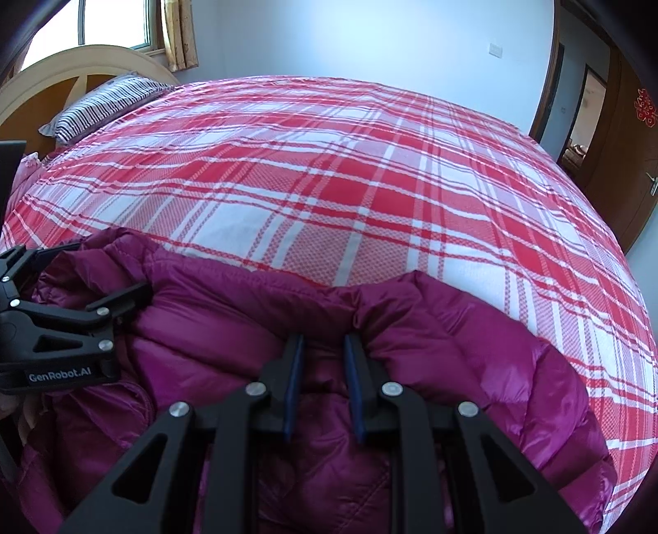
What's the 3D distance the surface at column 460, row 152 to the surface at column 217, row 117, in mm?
~397 mm

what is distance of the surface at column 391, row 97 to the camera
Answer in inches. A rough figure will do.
~20 in

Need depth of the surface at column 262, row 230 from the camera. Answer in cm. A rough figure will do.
~16 cm

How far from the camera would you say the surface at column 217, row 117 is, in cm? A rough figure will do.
~35 cm

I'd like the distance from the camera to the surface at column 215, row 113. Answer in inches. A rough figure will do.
~14 in

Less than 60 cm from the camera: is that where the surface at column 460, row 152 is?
yep

